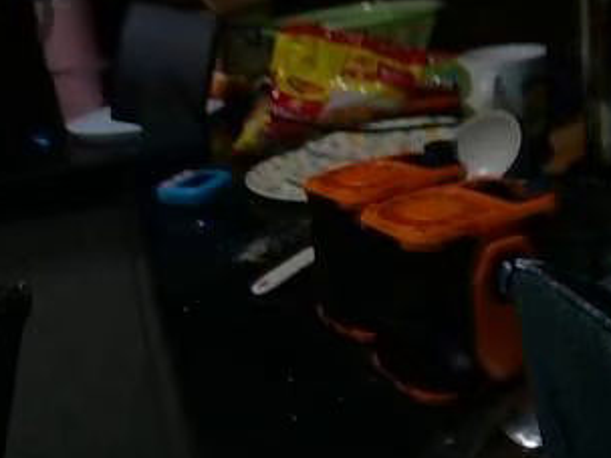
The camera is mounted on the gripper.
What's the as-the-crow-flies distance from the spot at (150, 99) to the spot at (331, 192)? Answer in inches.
18.8 inches
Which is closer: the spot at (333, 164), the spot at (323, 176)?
The spot at (323, 176)
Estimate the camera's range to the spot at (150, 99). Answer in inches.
33.7 inches
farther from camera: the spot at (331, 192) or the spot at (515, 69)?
The spot at (515, 69)
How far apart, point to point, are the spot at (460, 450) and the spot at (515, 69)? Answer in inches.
18.6 inches
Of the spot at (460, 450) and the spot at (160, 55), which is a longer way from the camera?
The spot at (160, 55)
